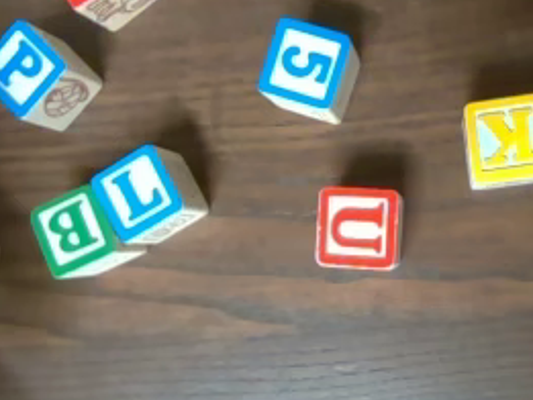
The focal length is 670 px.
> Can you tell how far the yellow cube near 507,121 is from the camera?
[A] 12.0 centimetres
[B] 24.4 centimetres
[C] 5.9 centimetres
[B]
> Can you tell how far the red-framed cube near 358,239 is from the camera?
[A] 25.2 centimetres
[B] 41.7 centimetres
[A]
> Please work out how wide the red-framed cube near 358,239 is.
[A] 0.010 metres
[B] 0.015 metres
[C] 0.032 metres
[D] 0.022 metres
[C]
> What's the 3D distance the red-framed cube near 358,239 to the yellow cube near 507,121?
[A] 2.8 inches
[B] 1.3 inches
[A]
